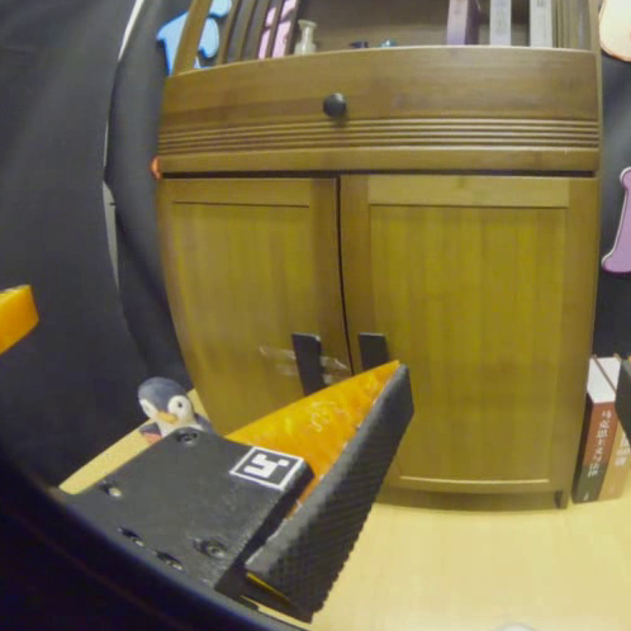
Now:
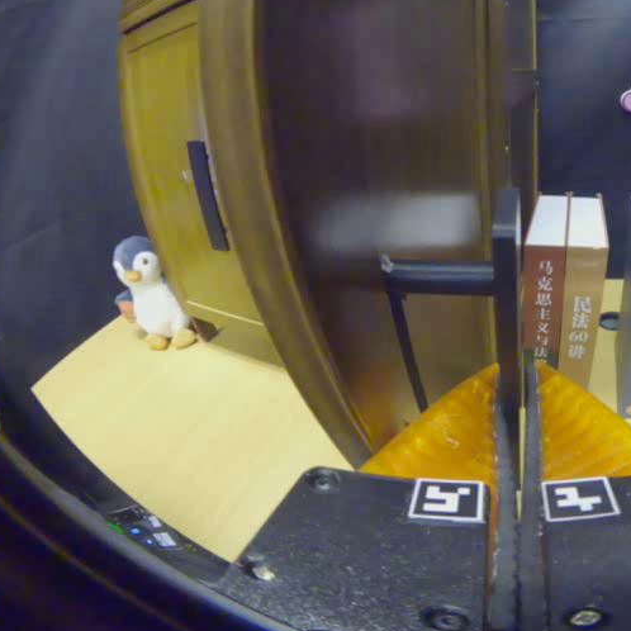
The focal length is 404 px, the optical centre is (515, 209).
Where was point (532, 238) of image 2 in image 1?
[596, 395]
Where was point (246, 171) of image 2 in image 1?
moved
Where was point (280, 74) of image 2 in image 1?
moved
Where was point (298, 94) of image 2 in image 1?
moved
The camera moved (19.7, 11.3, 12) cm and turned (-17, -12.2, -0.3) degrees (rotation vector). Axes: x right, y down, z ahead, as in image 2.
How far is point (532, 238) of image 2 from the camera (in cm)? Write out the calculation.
Same point in image 1: (596, 395)
Lens distortion: too large to triangulate
Depth by eye ≈ 40.1 cm
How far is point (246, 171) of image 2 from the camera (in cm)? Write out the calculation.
Same point in image 1: it moved, so can't triangulate
Depth by eye ≈ 8.1 cm
